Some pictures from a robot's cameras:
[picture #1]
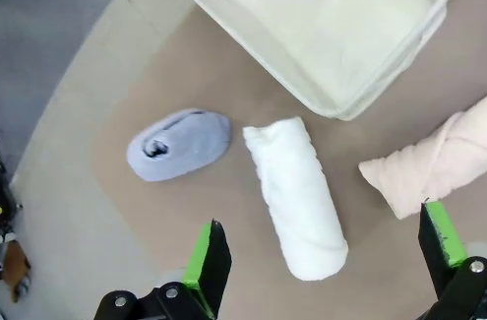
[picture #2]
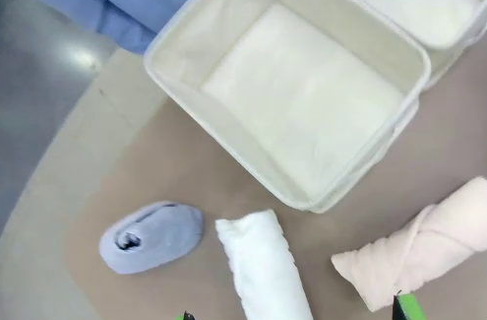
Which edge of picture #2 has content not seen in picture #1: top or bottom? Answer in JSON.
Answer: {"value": "top"}
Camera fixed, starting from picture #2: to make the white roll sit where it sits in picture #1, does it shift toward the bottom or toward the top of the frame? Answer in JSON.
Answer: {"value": "toward the top"}
